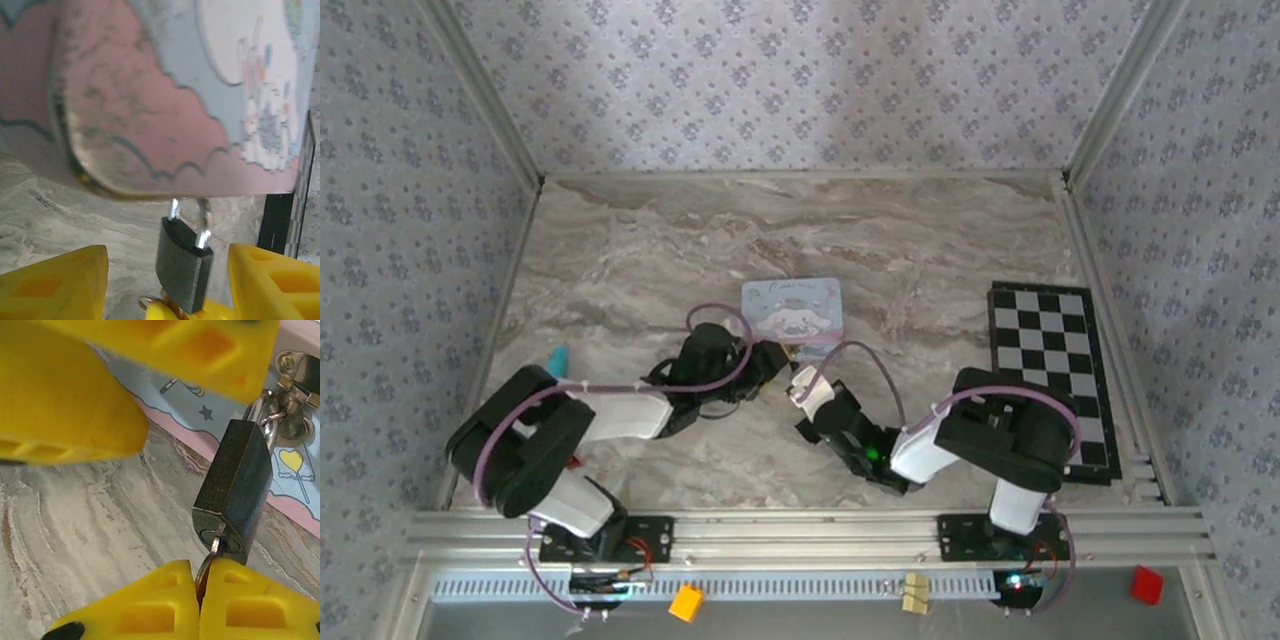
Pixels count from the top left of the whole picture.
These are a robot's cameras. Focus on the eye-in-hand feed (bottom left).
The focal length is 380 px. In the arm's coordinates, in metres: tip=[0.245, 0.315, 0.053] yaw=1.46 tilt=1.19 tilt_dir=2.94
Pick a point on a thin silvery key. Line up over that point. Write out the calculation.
Thin silvery key: at (213, 548)
Going straight down, the gripper lands at: (199, 581)
Error right in the image: about 0.001 m
Error up in the image: about 0.005 m
Image right, in the arm's axes = (cos(yaw), sin(yaw)) = (cos(1.46), sin(1.46)) = (0.111, 0.994)
Image up, in the arm's axes = (-sin(yaw), cos(yaw)) = (-0.994, 0.111)
Move = error right * image right + error up * image up = 0.001 * (0.111, 0.994) + 0.005 * (-0.994, 0.111) = (-0.005, 0.002) m
New position = tip + move = (0.245, 0.315) + (-0.005, 0.002) = (0.240, 0.317) m
Distance to move = sqrt((-0.005)^2 + 0.002^2) = 0.005 m
Already lined up (within 0.02 m)? 0.005 < 0.02, so yes
